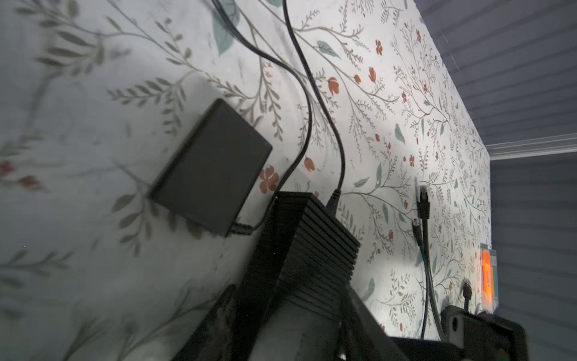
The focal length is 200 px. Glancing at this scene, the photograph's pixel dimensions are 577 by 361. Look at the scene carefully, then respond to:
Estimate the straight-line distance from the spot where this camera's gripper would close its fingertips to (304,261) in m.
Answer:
0.019

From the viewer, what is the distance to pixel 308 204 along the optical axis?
0.108 meters

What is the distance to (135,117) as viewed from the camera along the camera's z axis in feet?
0.298

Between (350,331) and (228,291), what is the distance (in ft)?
0.169

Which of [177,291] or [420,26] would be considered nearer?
[177,291]

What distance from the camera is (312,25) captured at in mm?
167

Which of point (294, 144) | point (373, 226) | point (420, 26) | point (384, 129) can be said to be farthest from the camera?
point (420, 26)

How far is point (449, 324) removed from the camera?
12.9 cm

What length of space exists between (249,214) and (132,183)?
5.9 centimetres

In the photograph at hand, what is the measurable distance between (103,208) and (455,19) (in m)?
0.550

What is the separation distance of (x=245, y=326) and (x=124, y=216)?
70mm

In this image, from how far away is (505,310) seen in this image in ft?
1.941

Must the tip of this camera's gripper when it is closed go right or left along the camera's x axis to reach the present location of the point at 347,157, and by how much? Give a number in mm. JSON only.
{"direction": "right", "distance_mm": 56}

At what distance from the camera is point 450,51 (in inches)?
16.66

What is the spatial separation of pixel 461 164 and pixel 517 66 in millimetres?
214

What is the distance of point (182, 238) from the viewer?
0.100 m

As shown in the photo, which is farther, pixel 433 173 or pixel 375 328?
pixel 433 173

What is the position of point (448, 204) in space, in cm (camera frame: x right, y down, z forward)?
(29.4, 4.2, 37.3)

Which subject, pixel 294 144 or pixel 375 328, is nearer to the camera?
pixel 375 328

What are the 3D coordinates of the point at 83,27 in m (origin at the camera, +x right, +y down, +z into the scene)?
(-0.083, -0.058, 0.082)

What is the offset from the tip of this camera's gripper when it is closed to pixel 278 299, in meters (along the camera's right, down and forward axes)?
(-0.004, 0.001, 0.001)

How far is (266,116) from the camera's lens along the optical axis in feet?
0.441

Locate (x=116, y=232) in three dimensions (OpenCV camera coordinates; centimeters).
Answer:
(-7.2, 2.0, 8.5)

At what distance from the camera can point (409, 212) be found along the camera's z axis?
26.7 centimetres

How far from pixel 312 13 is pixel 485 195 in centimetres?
72.8

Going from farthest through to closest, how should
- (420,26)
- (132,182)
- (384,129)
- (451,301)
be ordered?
(451,301) → (420,26) → (384,129) → (132,182)

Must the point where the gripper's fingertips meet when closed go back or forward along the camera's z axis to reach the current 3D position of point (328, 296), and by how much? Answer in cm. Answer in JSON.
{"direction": "forward", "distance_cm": 2.5}
